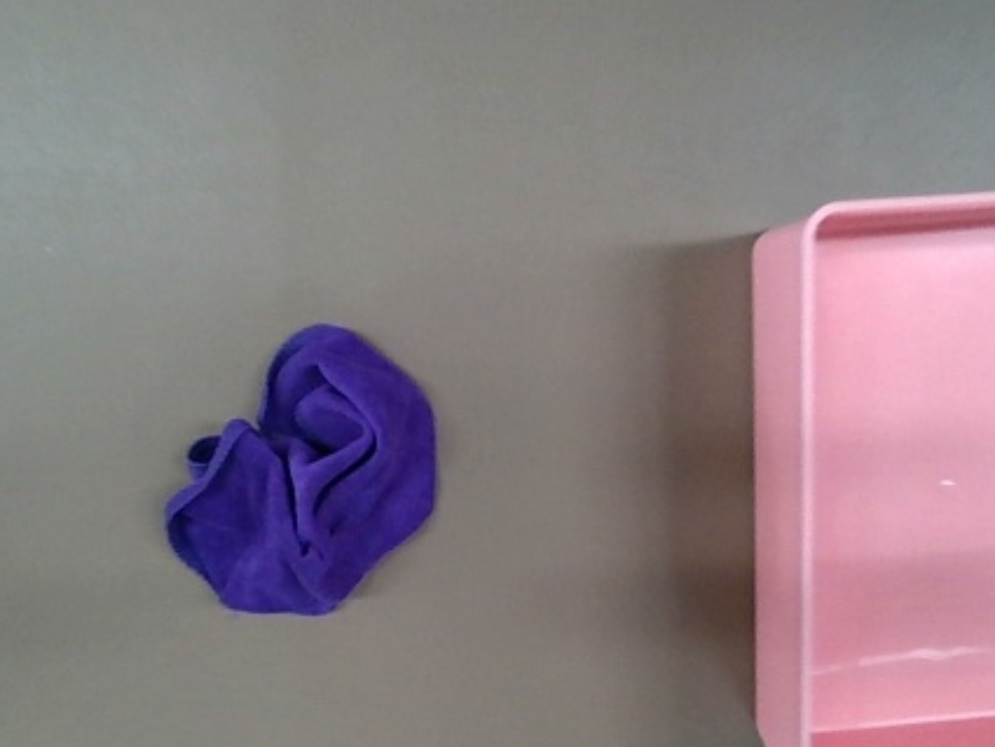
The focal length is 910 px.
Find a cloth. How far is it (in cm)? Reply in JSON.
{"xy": [293, 504], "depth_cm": 47.8}
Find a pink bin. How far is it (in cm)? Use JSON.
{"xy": [989, 373], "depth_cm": 50.3}
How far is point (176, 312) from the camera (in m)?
0.49
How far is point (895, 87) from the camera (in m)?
0.47
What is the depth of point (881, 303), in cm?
49.3
